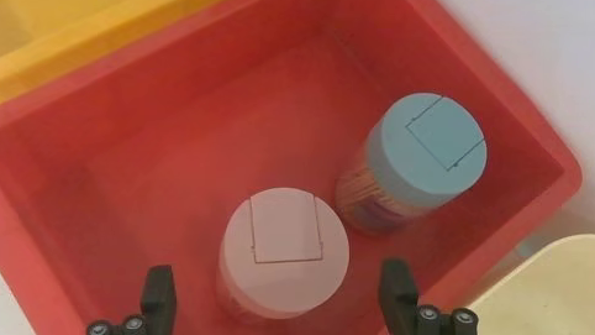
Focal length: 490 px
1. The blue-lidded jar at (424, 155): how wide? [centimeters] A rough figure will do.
4
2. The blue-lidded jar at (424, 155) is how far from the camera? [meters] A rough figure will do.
0.21
